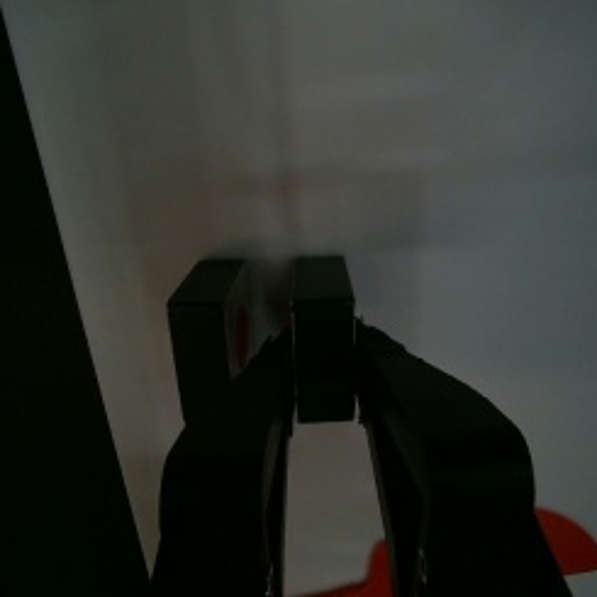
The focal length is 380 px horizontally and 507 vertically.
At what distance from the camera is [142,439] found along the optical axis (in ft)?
0.633

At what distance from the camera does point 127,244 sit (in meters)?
0.166

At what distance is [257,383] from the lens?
101mm

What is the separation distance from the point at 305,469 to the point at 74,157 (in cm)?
14.8

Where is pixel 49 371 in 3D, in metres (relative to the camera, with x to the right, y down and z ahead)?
(-0.121, 0.027, 0.187)

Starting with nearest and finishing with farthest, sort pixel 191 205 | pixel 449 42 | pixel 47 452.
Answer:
1. pixel 449 42
2. pixel 191 205
3. pixel 47 452

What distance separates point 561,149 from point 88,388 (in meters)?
0.222

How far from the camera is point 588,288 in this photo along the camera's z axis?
0.519ft

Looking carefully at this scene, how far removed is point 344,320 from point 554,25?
11.0 cm

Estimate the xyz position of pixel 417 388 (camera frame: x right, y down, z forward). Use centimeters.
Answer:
(2.9, 1.6, 9.2)

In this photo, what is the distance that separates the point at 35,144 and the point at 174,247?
65 mm

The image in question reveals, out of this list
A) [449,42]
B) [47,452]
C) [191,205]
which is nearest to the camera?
[449,42]

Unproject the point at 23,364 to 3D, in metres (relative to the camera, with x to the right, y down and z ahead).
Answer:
(-0.134, 0.024, 0.187)

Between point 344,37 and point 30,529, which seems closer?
point 344,37

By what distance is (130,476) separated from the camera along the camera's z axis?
0.656 ft

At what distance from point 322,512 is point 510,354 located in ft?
0.356

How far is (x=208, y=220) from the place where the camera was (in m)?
0.160

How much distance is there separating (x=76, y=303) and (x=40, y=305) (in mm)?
18

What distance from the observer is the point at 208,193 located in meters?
0.158

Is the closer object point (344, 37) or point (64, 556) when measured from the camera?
point (344, 37)

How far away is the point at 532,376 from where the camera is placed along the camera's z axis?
171mm

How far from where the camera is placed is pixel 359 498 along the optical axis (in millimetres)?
194

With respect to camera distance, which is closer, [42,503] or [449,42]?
[449,42]
